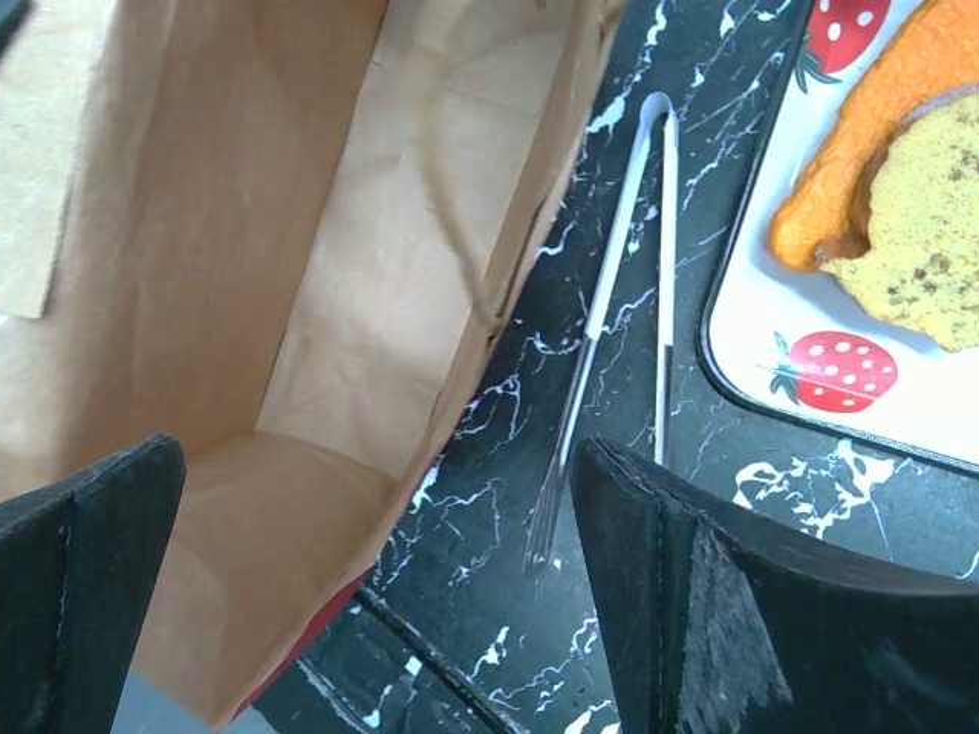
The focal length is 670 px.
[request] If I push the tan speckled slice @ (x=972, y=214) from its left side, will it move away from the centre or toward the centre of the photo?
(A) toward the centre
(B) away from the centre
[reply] B
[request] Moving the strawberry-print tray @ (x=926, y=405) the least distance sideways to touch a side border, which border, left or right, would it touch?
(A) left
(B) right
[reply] B
